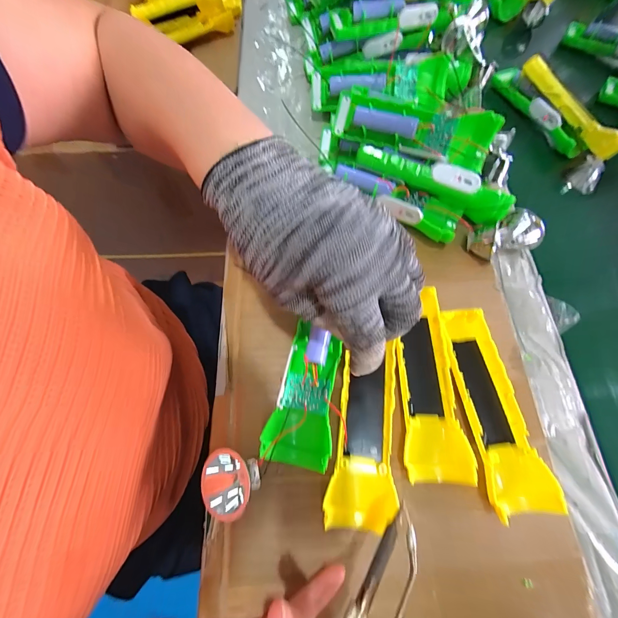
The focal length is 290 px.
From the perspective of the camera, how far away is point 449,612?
0.21m

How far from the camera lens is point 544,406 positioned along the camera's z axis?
26.8cm

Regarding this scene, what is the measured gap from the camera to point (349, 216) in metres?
0.14

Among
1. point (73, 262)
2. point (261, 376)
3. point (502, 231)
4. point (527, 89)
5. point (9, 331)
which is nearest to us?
point (9, 331)

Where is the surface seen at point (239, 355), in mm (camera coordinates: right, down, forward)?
(-64, 43, 271)

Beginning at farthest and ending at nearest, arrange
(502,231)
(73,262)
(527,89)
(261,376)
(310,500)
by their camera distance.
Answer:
1. (527,89)
2. (502,231)
3. (261,376)
4. (310,500)
5. (73,262)

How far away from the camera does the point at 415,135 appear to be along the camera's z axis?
29.5cm

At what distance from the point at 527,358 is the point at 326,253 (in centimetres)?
26.4

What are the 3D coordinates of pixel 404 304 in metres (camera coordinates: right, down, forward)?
(0.053, -0.002, 0.161)

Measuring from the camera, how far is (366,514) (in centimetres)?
22.1

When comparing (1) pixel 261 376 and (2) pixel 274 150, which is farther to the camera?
(1) pixel 261 376

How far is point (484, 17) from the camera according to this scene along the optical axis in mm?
378

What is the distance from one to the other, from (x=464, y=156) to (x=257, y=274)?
268mm

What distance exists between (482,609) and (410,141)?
1.296ft

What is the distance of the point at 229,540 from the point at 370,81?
46.4 centimetres

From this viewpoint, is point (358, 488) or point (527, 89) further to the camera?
point (527, 89)

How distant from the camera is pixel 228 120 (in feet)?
0.70

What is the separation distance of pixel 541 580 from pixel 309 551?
0.567 feet

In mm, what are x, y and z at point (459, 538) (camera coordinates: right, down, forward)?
(113, 173, 221)

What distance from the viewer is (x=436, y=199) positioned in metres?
0.31

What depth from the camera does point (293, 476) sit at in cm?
23.3

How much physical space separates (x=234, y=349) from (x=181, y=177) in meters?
0.43

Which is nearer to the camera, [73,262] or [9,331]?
[9,331]
